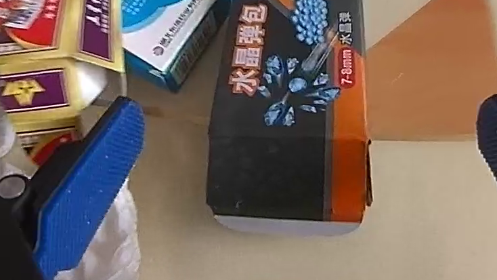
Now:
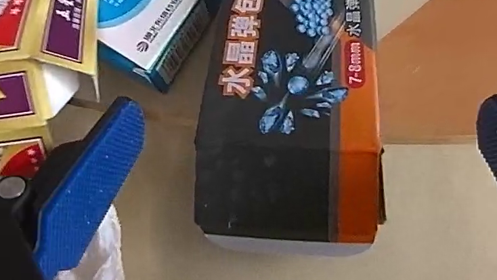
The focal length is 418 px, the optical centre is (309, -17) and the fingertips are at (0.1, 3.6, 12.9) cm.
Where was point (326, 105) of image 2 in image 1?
[322, 102]
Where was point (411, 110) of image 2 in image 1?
[395, 110]
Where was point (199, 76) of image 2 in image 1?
[209, 77]
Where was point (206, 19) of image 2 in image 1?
[214, 28]
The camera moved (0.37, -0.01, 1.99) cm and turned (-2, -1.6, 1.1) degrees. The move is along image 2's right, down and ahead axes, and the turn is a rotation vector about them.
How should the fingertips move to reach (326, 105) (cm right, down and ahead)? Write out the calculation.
In image 1: (322, 102)
Lens distortion: small
Corrected for the turn = (322, 102) rotated by (2, 1.6, -1.1) degrees = (336, 86)
Parallax in y = 86 - 105 = -19 px
Pixels from centre = 86 - (-17) = 103 px
Depth = (focal length * move down - pixels from centre * move ahead) / parallax = (418 * (-0.01) - 103 * 1.99) / (-19) = (-4.18 - 204.97) / (-19) = -209.15 / (-19) = 11.0 cm
Right of the camera = (x - centre x) * depth / focal length = (326 - 309) * 11.0 / 418 = 0.4 cm
Down from the camera = (y - centre y) * depth / focal length = (105 - (-17)) * 11.0 / 418 = 3.2 cm
Offset = (right, down, depth) - fingertips = (0.4, 3.2, 11.0) - (0.1, 3.6, 12.9) = (0.3, -0.4, -1.9) cm
Would the fingertips close on that exact spot? yes
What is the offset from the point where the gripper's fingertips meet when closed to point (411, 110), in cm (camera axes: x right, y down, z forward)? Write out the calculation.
In image 1: (395, 110)
Lens distortion: small
Corrected for the turn = (395, 110) rotated by (2, 1.6, -1.1) degrees = (409, 93)
Parallax in y = 93 - 110 = -17 px
Pixels from centre = 93 - (-17) = 110 px
Depth = (focal length * move down - pixels from centre * move ahead) / parallax = (418 * (-0.01) - 110 * 1.99) / (-17) = (-4.18 - 218.9) / (-17) = -223.08 / (-17) = 13.1 cm
Right of the camera ≈ 3.4 cm
Down from the camera ≈ 4.2 cm
Offset = (right, down, depth) - fingertips = (3.4, 4.2, 13.1) - (0.1, 3.6, 12.9) = (3.3, 0.6, 0.2) cm
Would the fingertips close on that exact spot? maybe
